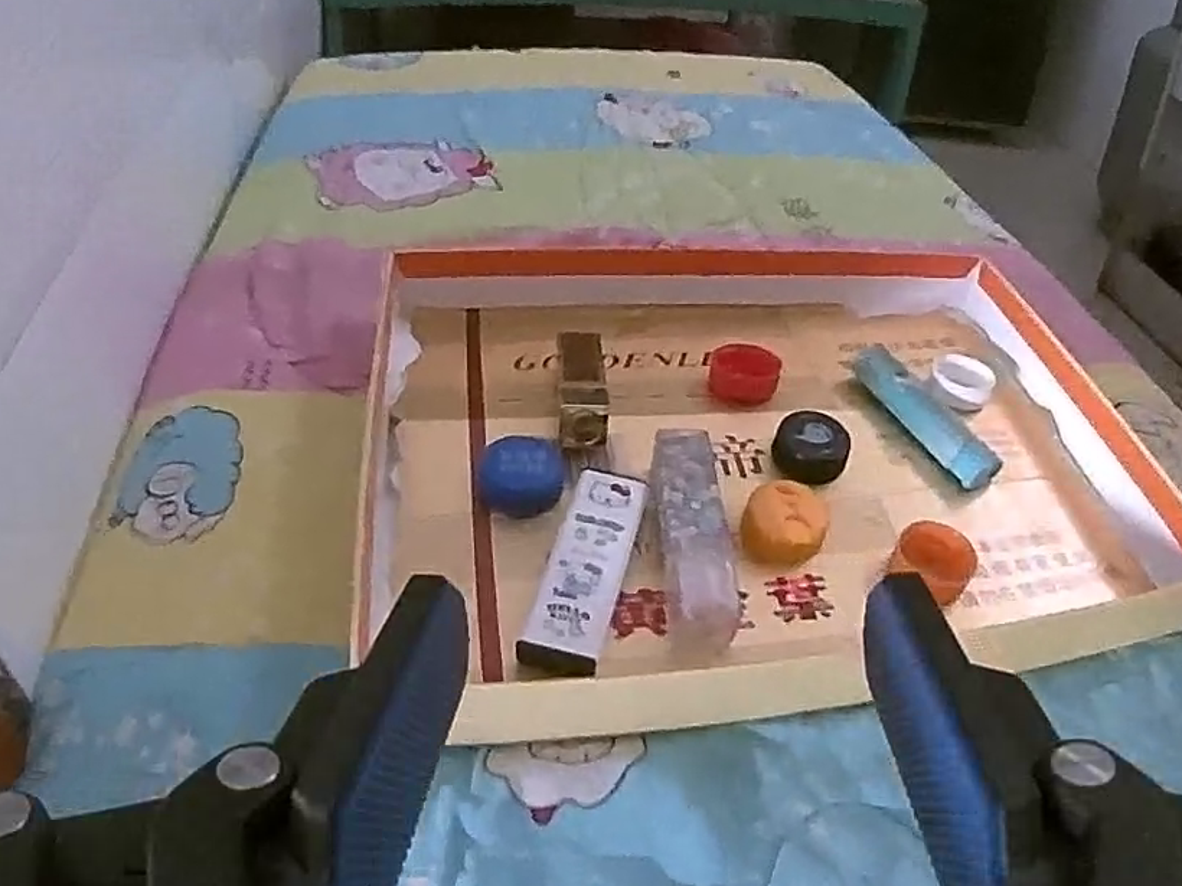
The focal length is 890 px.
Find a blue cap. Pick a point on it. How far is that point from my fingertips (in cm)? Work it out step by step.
Where the fingertips would meet: at (669, 595), depth ≈ 13.1 cm
Blue cap: at (521, 474), depth ≈ 30.0 cm
Ahead = object depth − fingertip depth = 30.0 − 13.1 = 16.9 cm
Right of the fingertips ≈ -5.1 cm
Down from the fingertips ≈ 0.3 cm
Straight-line distance = √(ahead² + right² + down²) = √(16.9² + (-5.1)² + 0.3²) = 17.7 cm
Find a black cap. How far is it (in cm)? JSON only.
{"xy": [813, 445], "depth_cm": 33.2}
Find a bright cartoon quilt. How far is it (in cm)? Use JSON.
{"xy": [683, 885], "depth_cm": 20.3}
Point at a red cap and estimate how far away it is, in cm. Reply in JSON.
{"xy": [744, 373], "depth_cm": 37.0}
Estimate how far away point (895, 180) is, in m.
0.608
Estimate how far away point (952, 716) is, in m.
0.086
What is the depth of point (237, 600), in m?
0.256
